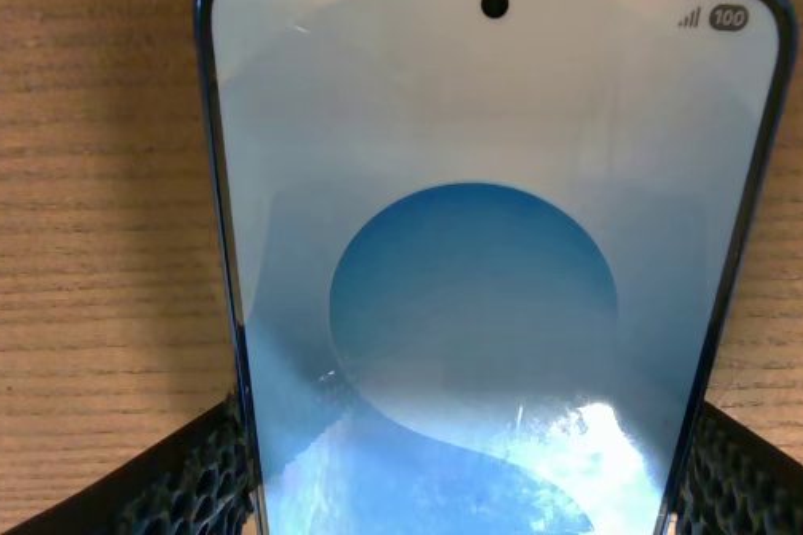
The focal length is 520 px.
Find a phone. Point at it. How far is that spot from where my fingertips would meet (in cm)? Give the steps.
Where the fingertips would meet: pixel (462, 431), depth ~ 9.5 cm
Phone: pixel (493, 123), depth ~ 7.0 cm
Forward = object depth - fingertip depth = 7.0 - 9.5 = -2.5 cm
Right of the fingertips ~ 0.4 cm
Down from the fingertips ~ -5.1 cm
Distance = sqrt(forward**2 + right**2 + down**2) = sqrt((-2.5)**2 + 0.4**2 + (-5.1)**2) = 5.7 cm
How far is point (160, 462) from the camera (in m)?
0.071
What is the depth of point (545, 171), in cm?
7.2
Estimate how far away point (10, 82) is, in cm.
7.5
